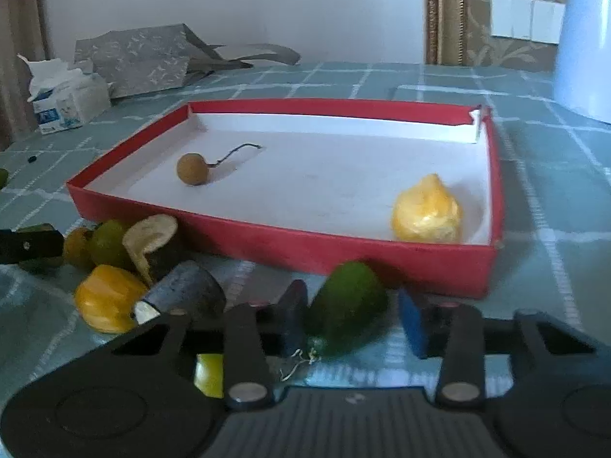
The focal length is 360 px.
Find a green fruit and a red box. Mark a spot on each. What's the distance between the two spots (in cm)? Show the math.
Green fruit: at (350, 303), depth ≈ 12.9 cm
Red box: at (452, 270), depth ≈ 16.6 cm
Difference in the image plane ≈ 4.9 cm
Depth difference = 16.6 − 12.9 = 3.7 cm
Distance = √(difference in the image plane² + depth difference²) = √(4.9² + 3.7²) = 6.1 cm
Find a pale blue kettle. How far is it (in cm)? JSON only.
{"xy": [606, 77], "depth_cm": 36.9}
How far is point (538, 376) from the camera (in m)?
0.056
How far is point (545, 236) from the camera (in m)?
0.211
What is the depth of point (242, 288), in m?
0.188
